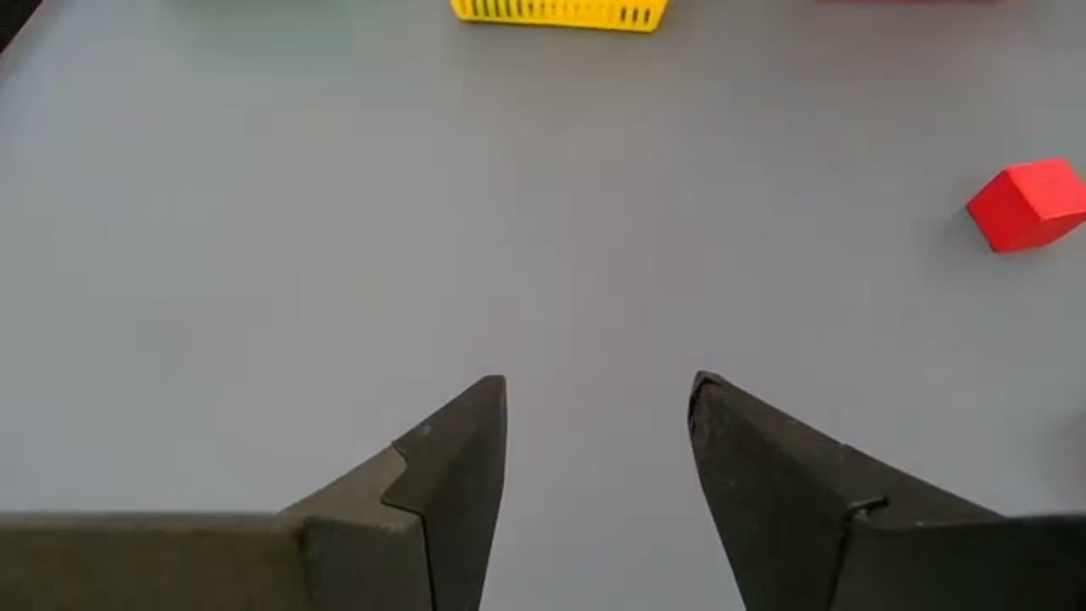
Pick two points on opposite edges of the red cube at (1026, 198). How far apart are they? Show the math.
Actual size: about 4.2 cm
Edge pixels: (1006, 167), (1055, 241)
Apparent size = sqrt((1055 - 1006)^2 + (241 - 167)^2) = 89 px
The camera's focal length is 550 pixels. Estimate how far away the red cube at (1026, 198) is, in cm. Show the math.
Depth = focal length * actual size / apparent size = 550 * 4.2 / 89 = 26.0 cm
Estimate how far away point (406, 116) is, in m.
0.31
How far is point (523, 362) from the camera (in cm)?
24.5
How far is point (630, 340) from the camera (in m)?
0.25
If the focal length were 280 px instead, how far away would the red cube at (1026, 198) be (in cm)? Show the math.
Depth = focal length * actual size / apparent size = 280 * 4.2 / 89 = 13.2 cm
